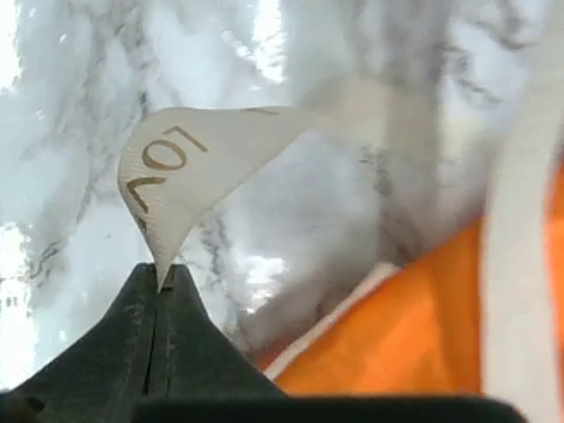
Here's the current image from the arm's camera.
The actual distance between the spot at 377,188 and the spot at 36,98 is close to 15.1 cm.
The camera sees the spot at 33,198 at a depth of 27.4 cm.
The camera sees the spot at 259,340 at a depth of 30.1 cm.
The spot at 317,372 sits 29.2 cm from the camera.
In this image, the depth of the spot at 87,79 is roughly 27.0 cm.
